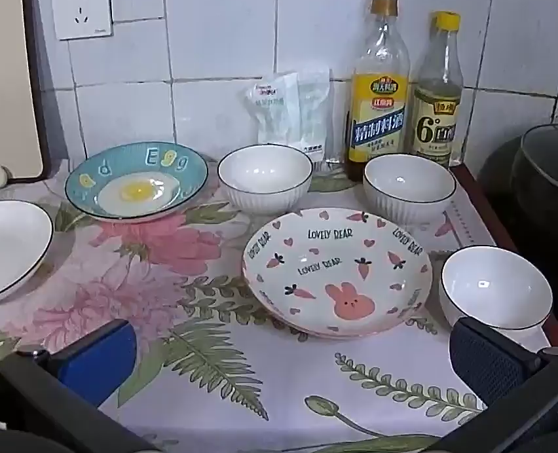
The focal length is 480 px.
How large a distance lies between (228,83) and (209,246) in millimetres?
243

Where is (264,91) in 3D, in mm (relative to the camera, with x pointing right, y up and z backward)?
(-19, 180, -642)

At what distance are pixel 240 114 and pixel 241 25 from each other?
0.437 feet

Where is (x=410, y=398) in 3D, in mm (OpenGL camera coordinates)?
(114, -151, -402)

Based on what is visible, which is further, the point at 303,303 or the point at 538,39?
the point at 538,39

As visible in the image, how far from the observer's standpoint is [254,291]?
46.4 centimetres

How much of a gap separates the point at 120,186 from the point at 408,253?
1.306ft

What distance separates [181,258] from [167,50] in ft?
0.960

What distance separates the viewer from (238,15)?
23.88 inches

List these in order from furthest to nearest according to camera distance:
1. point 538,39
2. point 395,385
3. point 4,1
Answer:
point 538,39, point 4,1, point 395,385

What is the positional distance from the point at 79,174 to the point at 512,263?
0.562 metres

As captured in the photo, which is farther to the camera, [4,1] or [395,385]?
[4,1]

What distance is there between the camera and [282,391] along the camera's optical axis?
41.0 cm

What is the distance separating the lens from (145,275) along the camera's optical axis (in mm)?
526

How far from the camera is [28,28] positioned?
0.572 meters

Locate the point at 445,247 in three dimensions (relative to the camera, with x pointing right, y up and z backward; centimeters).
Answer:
(20.3, -2.6, -57.4)

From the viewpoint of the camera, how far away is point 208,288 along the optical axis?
512mm

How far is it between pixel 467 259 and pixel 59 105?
1.967 feet

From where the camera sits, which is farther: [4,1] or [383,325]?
[4,1]

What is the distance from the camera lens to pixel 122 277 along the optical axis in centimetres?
52.3

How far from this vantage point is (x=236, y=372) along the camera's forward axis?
0.424 meters

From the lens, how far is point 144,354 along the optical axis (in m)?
0.437

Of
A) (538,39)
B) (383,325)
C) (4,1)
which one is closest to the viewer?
(383,325)
